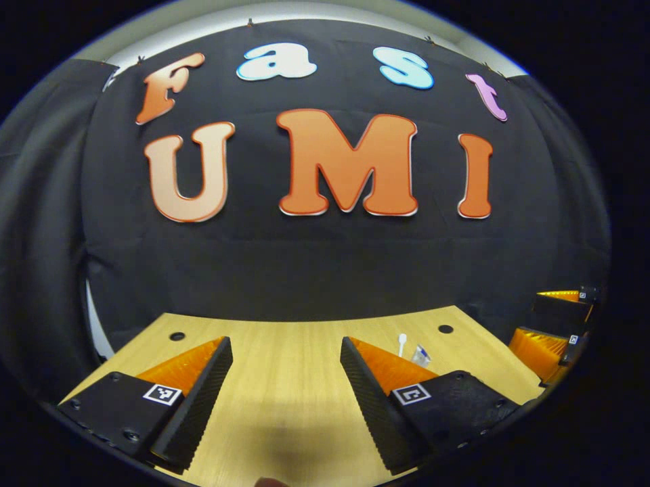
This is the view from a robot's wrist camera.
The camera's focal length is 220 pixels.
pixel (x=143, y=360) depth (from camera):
32 cm.
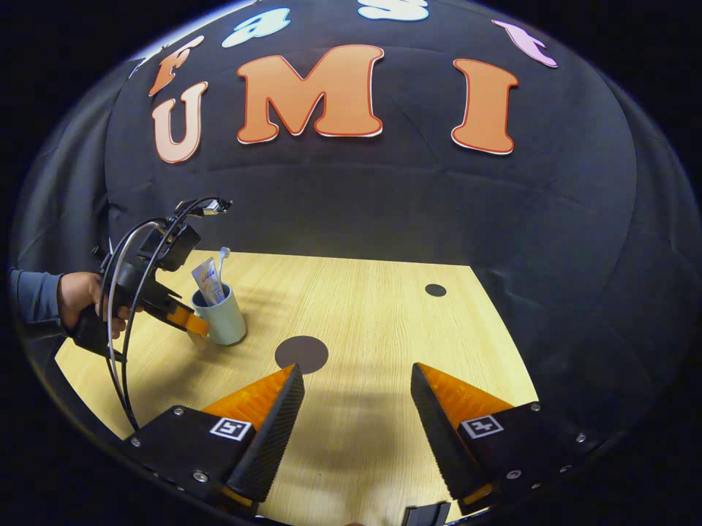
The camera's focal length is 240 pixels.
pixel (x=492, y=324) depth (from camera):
37 cm.
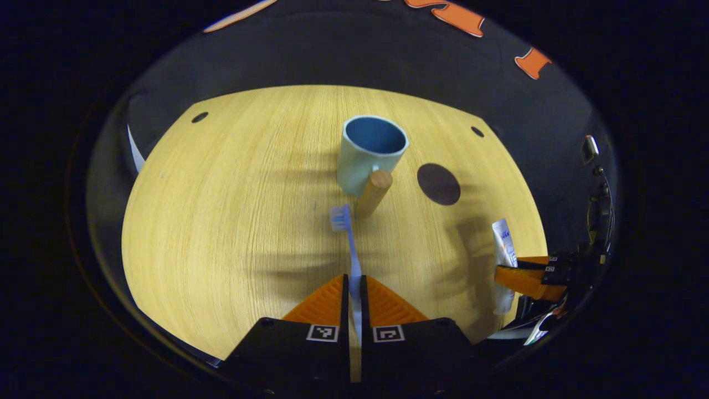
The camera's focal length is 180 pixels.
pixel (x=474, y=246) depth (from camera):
26 cm.
